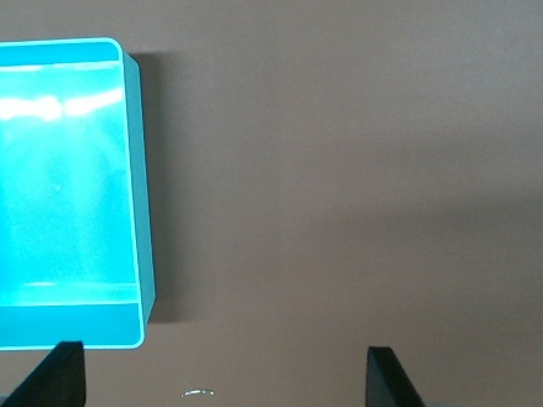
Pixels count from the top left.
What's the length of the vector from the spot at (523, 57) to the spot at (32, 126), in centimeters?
58.7
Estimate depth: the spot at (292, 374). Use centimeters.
62.9
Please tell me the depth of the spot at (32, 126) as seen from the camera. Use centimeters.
56.3
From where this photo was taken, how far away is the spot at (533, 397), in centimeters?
64.3
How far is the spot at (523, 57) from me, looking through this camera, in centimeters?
56.1
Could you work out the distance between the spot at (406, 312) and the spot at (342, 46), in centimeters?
33.8
